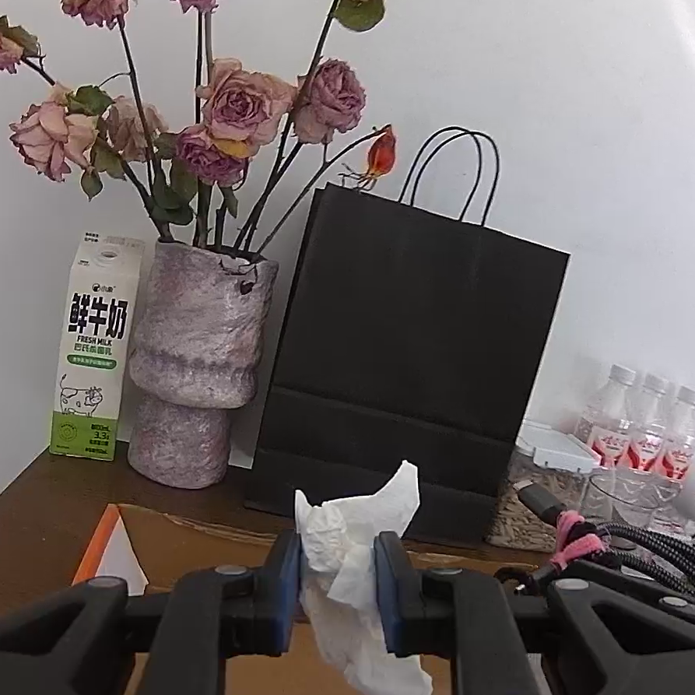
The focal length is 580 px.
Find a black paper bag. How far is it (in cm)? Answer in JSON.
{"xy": [407, 379], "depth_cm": 56.4}
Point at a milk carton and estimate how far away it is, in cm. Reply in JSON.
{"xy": [96, 356], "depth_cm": 54.9}
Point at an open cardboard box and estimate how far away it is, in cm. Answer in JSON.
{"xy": [189, 542], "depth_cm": 39.2}
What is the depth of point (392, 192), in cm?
60.3
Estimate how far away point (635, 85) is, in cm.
58.8
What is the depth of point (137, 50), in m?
0.550
